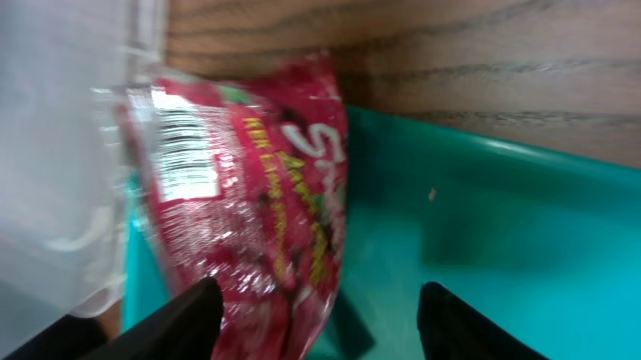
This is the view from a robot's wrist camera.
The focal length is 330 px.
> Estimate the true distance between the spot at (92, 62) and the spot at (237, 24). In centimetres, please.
Roughly 6.8 centimetres in a straight line.
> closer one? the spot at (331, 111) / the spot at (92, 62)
The spot at (331, 111), by the look of it.
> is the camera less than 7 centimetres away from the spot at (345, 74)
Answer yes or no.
No
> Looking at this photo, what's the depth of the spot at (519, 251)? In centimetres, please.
About 10.3 centimetres.
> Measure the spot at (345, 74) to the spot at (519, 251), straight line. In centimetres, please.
Somewhere around 8.1 centimetres.
